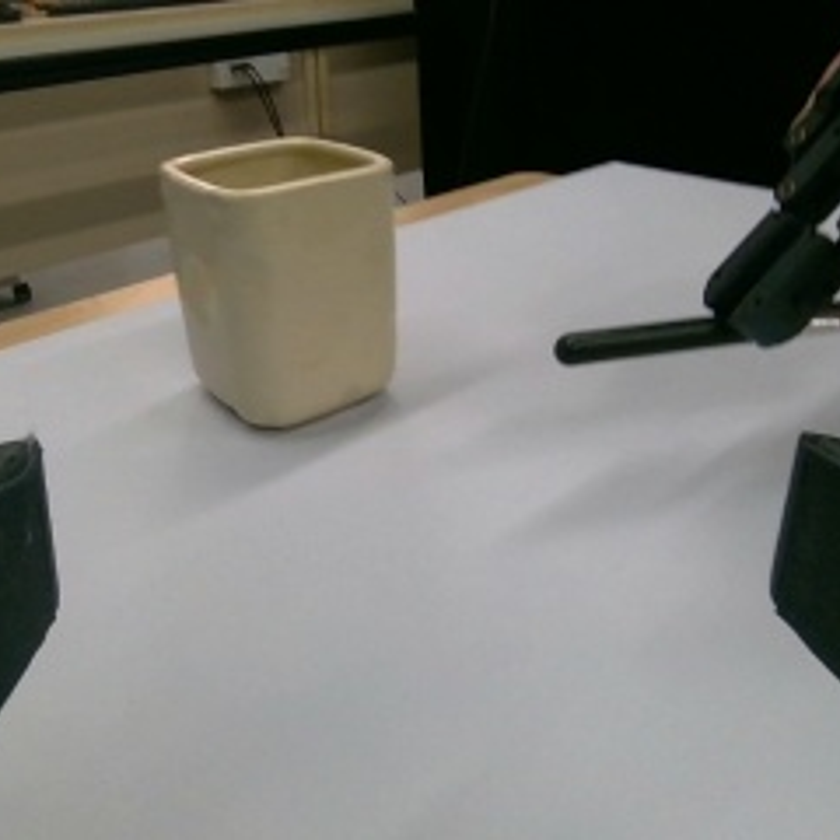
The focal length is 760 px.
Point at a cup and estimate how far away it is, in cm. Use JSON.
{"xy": [278, 204], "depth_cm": 28.5}
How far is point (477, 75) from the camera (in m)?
1.470
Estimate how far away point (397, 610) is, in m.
0.244
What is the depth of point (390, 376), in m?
0.358
